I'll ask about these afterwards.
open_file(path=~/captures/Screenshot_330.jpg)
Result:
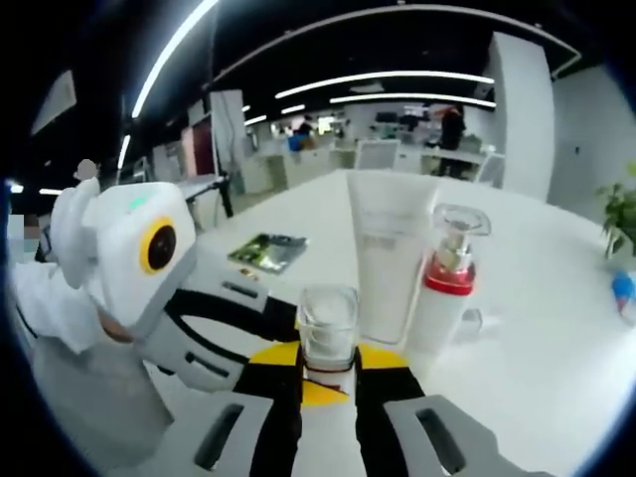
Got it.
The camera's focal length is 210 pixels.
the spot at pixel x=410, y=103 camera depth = 3.11 m
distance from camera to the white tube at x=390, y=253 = 0.14 m
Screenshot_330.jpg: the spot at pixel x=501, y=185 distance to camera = 1.94 m
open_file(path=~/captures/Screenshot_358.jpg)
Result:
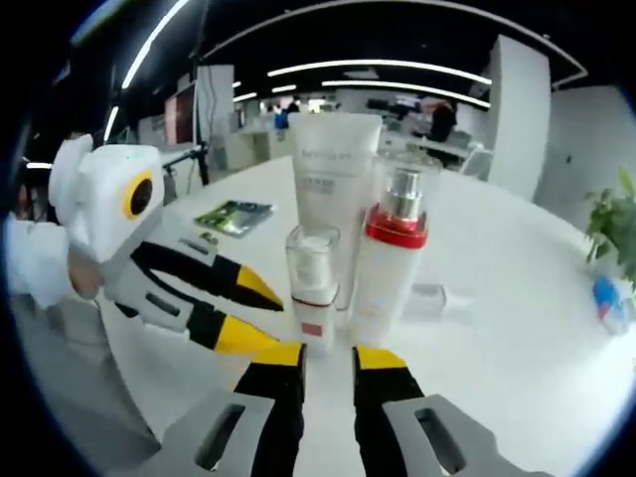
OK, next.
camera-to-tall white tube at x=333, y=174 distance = 0.12 m
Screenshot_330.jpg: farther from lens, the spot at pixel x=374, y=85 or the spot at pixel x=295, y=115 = the spot at pixel x=295, y=115
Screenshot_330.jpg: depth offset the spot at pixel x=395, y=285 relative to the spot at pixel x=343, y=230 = -0.33 m
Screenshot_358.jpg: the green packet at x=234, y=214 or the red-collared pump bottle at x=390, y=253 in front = the red-collared pump bottle
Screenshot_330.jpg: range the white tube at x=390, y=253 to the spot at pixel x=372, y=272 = 0.02 m
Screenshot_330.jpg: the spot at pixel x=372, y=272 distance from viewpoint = 0.15 m
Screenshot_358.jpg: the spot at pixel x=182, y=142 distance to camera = 0.56 m
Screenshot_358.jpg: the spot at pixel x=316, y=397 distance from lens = 0.14 m
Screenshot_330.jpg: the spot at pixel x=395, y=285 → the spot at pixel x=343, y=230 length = 0.34 m
